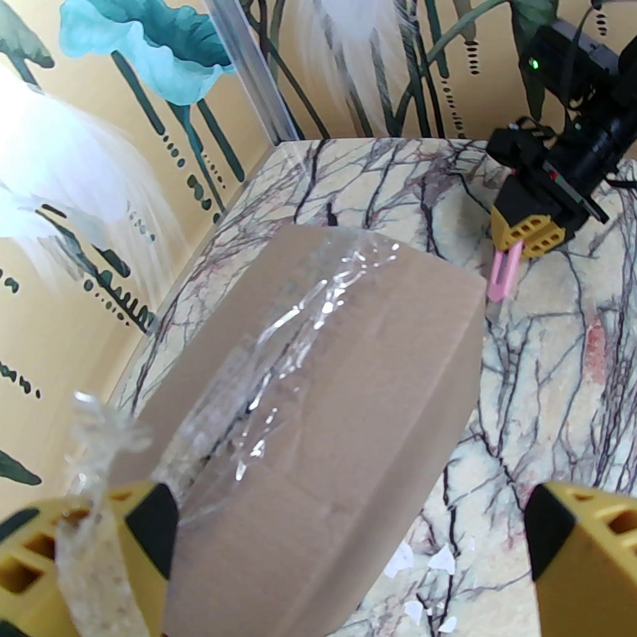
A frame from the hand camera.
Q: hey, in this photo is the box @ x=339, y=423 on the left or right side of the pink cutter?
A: left
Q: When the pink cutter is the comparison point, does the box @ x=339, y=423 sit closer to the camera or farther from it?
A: closer
